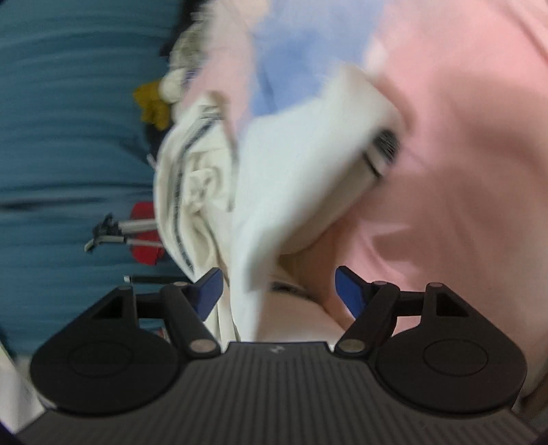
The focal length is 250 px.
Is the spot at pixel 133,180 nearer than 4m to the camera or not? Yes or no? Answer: Yes
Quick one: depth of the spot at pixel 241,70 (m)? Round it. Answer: About 0.36m
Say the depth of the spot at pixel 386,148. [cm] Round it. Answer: About 17cm
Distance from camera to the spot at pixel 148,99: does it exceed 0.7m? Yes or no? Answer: Yes
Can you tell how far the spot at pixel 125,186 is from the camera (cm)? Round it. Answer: About 143cm
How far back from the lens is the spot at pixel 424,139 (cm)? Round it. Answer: About 16cm
